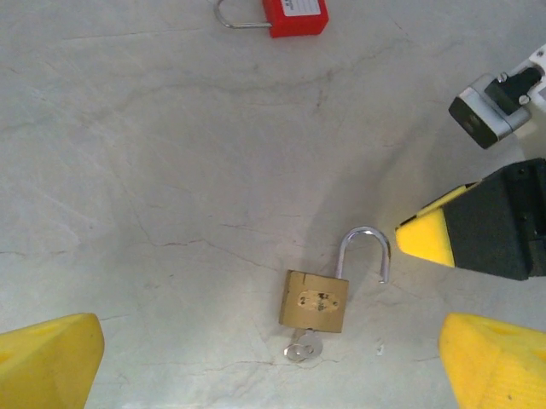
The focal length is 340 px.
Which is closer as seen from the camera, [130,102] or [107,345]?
[107,345]

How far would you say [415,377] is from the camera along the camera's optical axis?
10.50 inches

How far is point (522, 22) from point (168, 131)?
0.369m

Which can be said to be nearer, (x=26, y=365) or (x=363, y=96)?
(x=26, y=365)

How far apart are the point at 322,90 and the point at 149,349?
0.236m

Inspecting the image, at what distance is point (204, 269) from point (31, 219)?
119 mm

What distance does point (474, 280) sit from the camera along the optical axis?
29.0 cm

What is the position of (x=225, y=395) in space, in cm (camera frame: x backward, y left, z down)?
(-23.3, 3.0, 13.4)

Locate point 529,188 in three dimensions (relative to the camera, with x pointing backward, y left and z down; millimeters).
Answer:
(-181, -143, -9)

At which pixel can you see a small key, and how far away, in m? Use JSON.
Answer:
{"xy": [302, 348], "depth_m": 0.249}

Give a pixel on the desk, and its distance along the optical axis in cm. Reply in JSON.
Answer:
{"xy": [128, 170], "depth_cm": 23.7}

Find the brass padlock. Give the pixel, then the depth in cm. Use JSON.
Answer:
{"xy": [315, 301], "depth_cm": 23.8}

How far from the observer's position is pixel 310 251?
25.9cm

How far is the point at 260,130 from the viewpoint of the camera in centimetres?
26.2

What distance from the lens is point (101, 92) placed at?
9.40 inches

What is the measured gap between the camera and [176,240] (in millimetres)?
238

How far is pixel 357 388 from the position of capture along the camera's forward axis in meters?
0.255

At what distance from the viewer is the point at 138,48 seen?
248 mm

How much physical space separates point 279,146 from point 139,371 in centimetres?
19.0

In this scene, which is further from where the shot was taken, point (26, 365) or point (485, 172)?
point (485, 172)
